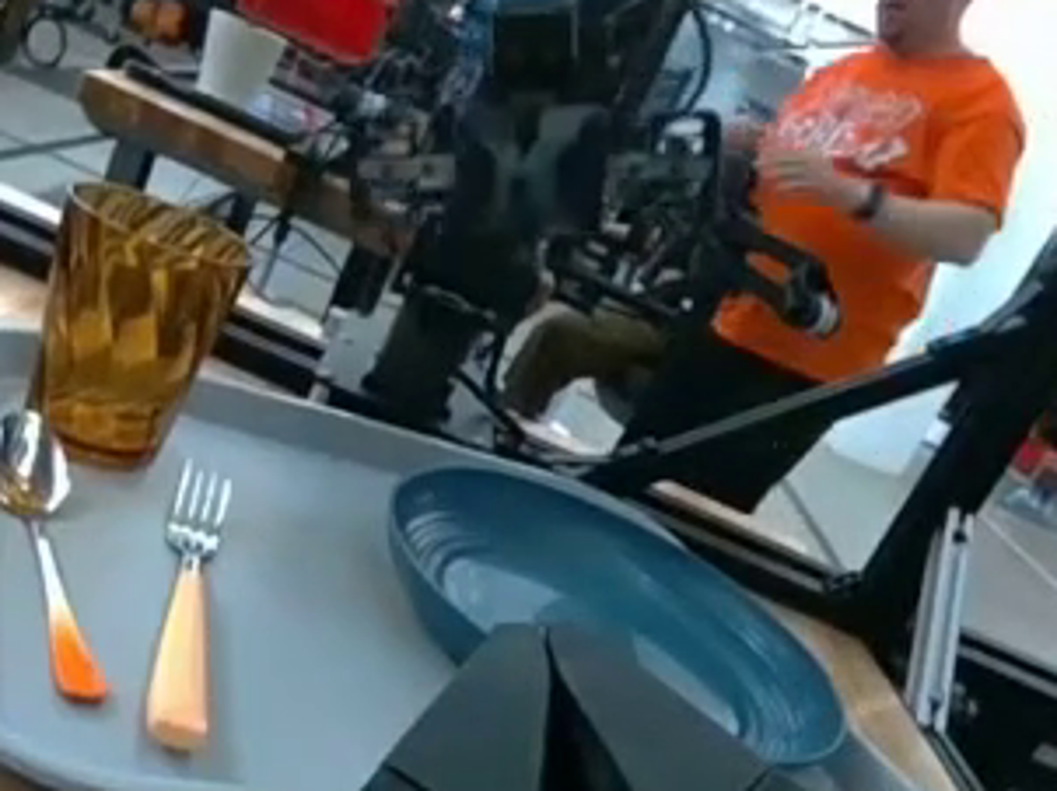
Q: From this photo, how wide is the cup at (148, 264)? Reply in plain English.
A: The real width of the cup at (148, 264) is roughly 7.2 cm.
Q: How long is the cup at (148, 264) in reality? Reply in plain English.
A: Physically, the cup at (148, 264) is about 13.0 cm in length.
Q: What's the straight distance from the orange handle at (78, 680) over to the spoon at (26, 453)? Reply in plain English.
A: The orange handle at (78, 680) and the spoon at (26, 453) sit about 14.4 cm from each other.
